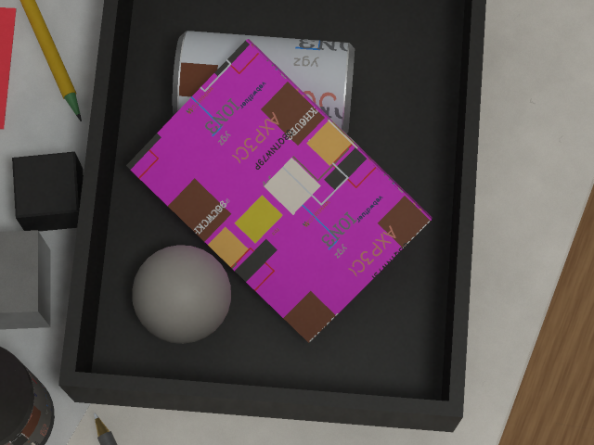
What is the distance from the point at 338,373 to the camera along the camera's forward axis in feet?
3.72

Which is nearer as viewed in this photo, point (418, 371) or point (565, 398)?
point (418, 371)

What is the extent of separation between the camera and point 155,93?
1186mm

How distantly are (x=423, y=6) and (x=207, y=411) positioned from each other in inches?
13.15

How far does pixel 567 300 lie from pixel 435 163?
704 millimetres

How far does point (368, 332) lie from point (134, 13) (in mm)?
290

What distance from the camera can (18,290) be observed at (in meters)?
1.10

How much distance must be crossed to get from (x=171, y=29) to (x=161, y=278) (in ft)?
0.69

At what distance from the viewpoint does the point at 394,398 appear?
1.06 meters

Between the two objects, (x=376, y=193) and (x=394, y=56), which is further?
(x=394, y=56)

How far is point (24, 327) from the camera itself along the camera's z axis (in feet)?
3.75

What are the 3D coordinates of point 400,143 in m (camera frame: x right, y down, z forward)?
(0.074, -0.056, 1.175)

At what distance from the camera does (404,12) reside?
1.20 m

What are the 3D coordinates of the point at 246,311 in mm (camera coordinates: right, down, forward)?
(-35, 62, 1145)

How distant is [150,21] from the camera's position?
1.20 meters

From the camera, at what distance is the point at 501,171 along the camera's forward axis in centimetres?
117.4

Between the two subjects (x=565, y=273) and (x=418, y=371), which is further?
(x=565, y=273)
